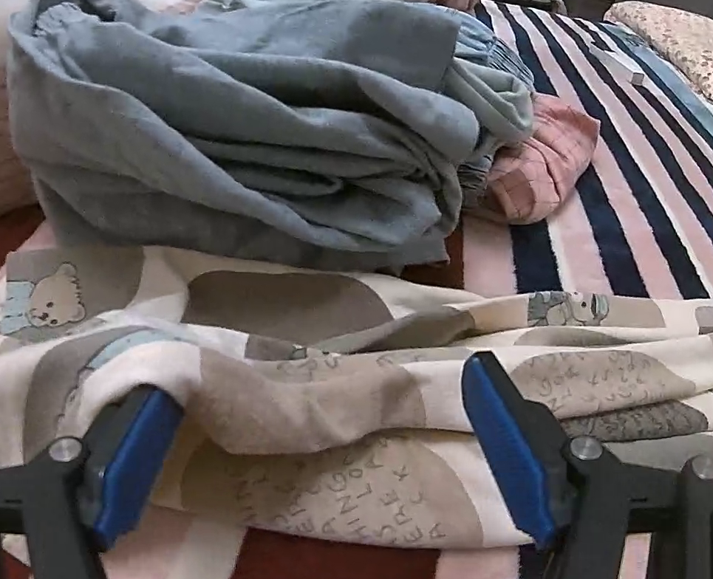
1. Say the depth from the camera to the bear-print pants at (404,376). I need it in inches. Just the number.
6.8
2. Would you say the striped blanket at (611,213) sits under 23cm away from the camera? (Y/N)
N
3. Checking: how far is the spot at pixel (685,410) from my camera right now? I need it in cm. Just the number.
17.7
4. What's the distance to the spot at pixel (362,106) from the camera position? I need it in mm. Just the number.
184
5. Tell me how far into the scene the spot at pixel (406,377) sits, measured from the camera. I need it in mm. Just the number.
174
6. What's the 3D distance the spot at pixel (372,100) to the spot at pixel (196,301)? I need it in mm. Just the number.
125
